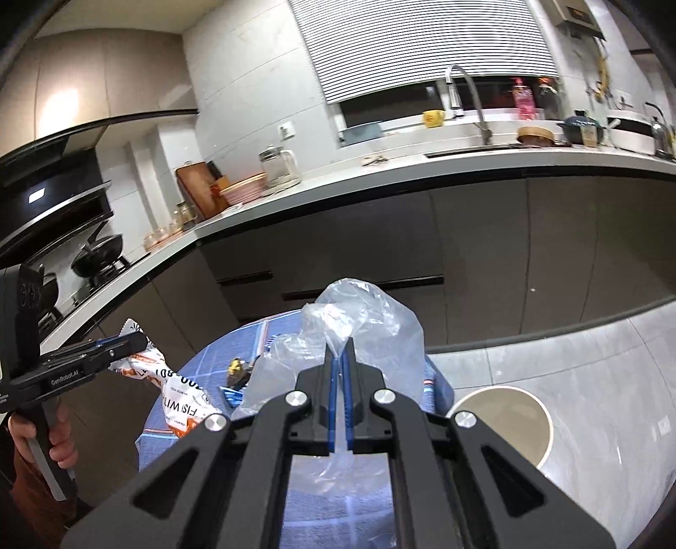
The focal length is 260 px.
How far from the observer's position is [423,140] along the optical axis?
1.142 m

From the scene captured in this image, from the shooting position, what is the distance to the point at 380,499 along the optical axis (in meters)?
0.206

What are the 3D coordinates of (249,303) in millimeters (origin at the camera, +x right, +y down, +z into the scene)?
(-436, 109, 1214)

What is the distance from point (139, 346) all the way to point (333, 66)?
5.052 ft

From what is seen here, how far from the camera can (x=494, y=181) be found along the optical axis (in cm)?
65.8

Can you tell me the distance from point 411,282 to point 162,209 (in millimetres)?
1528

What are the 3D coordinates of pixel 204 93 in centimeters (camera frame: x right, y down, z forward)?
(-89.4, -124.9, 121.9)

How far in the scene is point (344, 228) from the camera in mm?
884

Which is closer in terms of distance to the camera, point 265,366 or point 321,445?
point 321,445

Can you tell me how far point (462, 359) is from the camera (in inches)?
39.55

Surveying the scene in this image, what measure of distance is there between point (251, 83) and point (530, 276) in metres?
1.729

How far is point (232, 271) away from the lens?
113.5 centimetres

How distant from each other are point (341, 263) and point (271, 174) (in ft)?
2.367

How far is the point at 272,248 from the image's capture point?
100.6cm

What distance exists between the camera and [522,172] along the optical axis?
2.011 ft

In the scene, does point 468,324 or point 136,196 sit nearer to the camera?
point 468,324

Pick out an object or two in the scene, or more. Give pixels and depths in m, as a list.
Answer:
- bag [363, 333]: 0.125 m
- bin [514, 416]: 0.357 m

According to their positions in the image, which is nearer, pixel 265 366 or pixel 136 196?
pixel 265 366
